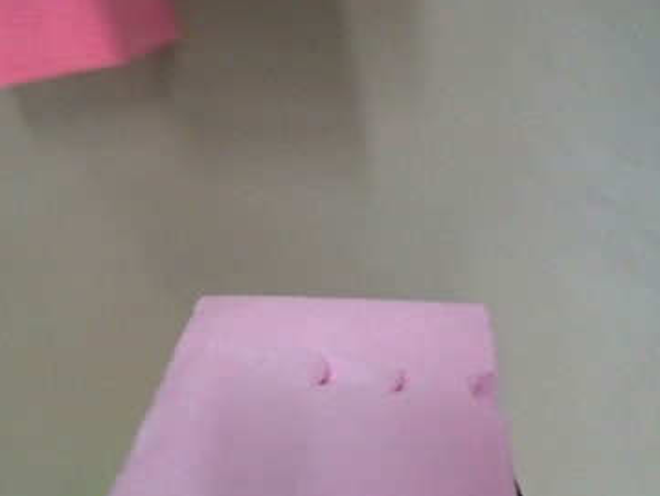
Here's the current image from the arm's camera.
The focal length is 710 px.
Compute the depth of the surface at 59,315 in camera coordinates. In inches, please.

13.7in

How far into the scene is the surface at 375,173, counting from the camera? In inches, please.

11.5in

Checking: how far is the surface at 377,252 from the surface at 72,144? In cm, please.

13.7cm

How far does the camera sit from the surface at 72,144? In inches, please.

12.1in

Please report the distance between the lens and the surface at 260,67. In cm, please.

27.9cm

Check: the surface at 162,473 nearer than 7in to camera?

Yes

